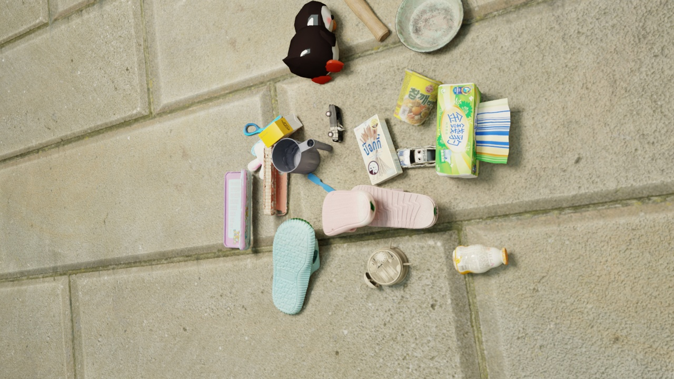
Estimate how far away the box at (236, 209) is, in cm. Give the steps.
Edge pixels: (241, 170), (240, 249)
Actual size ≈ 21.5 cm
Size in pixels = √((241 − 240)² + (249 − 170)²) = 79 px
Focal length ≈ 480 px
Distance = focal length × actual size ÷ size in pixels = 480 × 21.5 ÷ 79 = 130.6 cm
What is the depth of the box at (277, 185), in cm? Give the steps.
Edge pixels: (272, 146), (272, 215)
Actual size ≈ 17.7 cm
Size in pixels = 215 − 146 = 69 px
Distance = focal length × actual size ÷ size in pixels = 480 × 17.7 ÷ 69 = 123.1 cm
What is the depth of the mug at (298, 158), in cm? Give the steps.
Edge pixels: (273, 147), (332, 150)
Actual size ≈ 14.7 cm
Size in pixels = √((332 − 273)² + (150 − 147)²) = 59 px
Distance = focal length × actual size ÷ size in pixels = 480 × 14.7 ÷ 59 = 119.6 cm
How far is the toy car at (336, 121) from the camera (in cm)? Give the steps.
Edge pixels: (333, 104), (337, 142)
Actual size ≈ 9.4 cm
Size in pixels = √((337 − 333)² + (142 − 104)²) = 38 px
Distance = focal length × actual size ÷ size in pixels = 480 × 9.4 ÷ 38 = 118.7 cm
